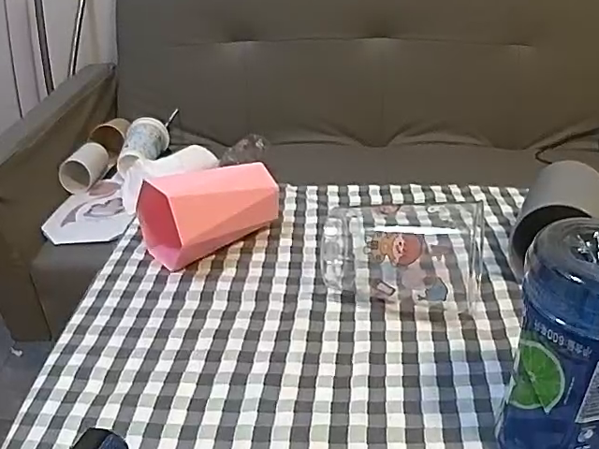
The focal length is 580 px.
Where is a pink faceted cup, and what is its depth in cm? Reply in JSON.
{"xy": [206, 212], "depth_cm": 38.9}
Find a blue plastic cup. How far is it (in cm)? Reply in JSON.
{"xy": [590, 353], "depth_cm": 20.9}
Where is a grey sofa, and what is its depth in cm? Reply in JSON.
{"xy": [370, 53], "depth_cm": 114.9}
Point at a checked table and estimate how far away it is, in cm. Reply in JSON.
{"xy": [314, 427], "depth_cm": 28.1}
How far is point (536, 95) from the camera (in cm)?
118.4
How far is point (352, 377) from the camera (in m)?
0.31
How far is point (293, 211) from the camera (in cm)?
48.5
